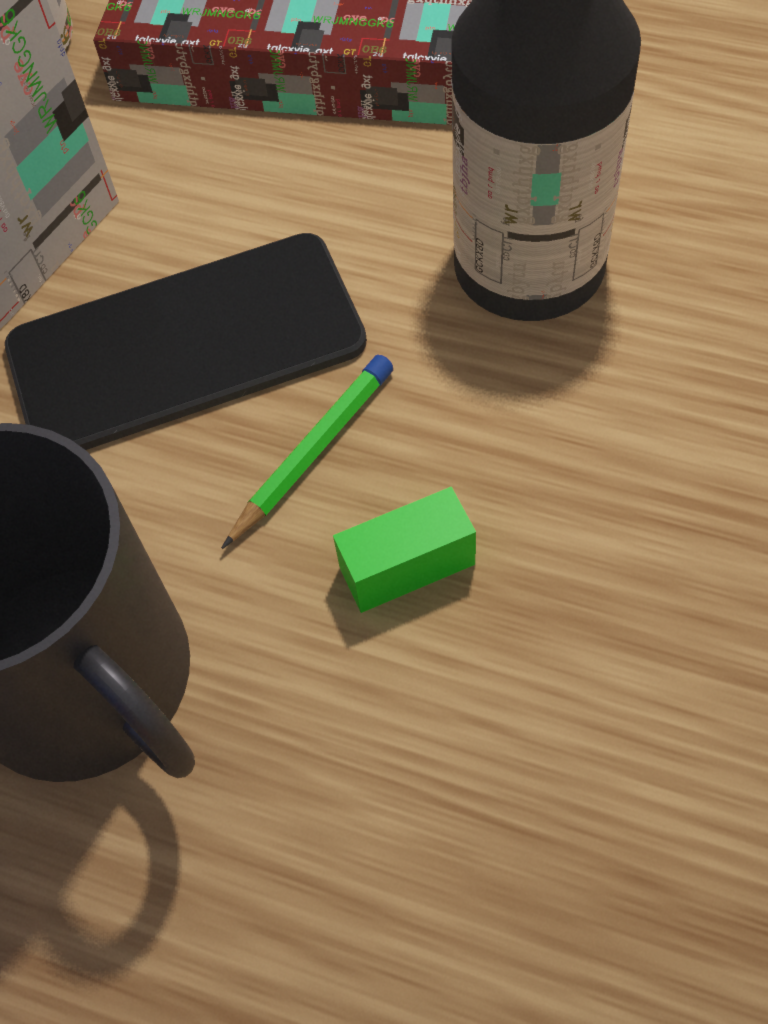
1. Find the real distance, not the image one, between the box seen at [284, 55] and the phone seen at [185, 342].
15.3 cm
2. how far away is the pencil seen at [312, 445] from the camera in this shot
49.0 cm
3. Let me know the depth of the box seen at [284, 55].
56.3 cm
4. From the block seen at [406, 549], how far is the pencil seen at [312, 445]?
7.3 cm
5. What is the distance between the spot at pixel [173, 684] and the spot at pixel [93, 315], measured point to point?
18.5 cm
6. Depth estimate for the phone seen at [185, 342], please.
52.1 cm
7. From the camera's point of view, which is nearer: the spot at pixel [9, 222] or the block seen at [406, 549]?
the block seen at [406, 549]
